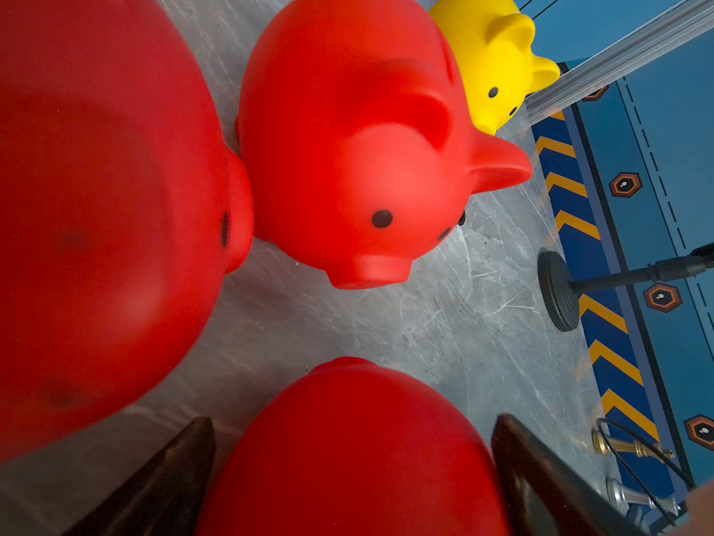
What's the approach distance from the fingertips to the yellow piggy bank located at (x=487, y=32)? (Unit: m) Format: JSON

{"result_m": 0.212}

